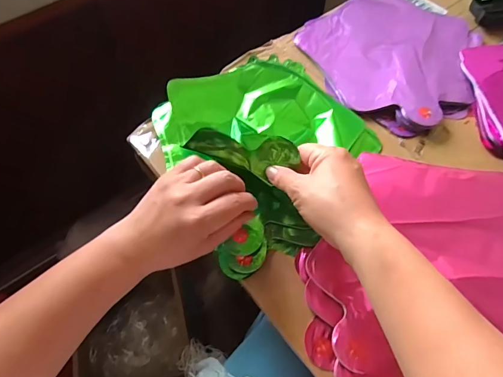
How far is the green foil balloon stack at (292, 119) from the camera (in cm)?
39.4
